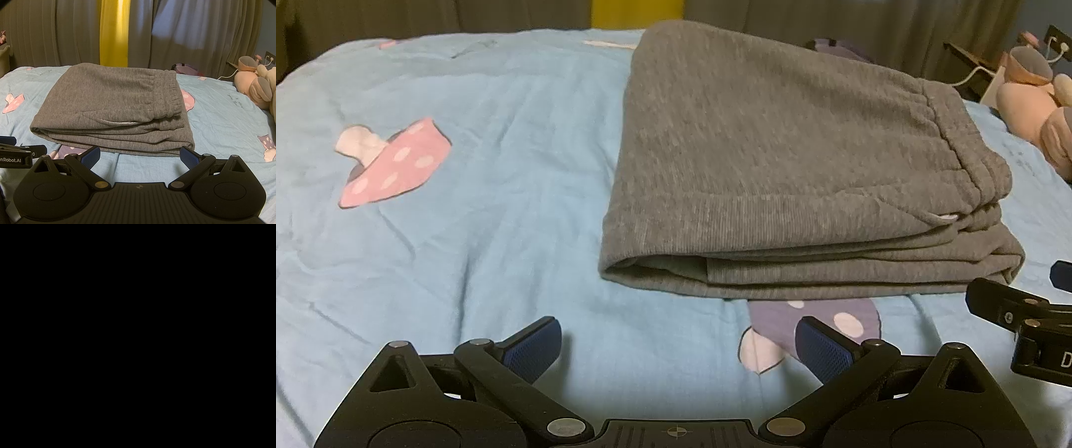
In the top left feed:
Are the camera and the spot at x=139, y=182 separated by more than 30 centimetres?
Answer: Nope
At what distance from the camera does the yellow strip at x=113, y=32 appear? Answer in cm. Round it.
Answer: 86 centimetres
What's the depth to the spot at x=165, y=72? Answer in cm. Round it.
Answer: 28 centimetres
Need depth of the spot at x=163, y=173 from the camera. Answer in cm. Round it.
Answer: 19 centimetres
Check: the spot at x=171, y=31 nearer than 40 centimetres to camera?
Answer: Nope
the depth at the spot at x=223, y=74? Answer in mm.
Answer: 1038 millimetres
